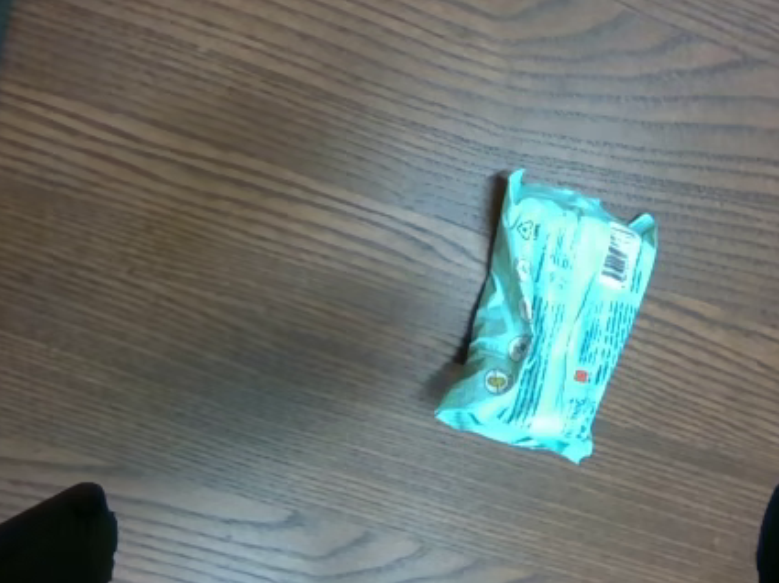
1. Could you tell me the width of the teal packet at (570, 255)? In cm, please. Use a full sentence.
The span of the teal packet at (570, 255) from edge to edge is 6.8cm.
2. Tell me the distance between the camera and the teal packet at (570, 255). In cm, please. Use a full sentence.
The estimated depth of the teal packet at (570, 255) from the camera is 26.9cm.
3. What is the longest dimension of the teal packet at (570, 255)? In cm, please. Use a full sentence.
The physical length of the teal packet at (570, 255) comes to roughly 11.9cm.
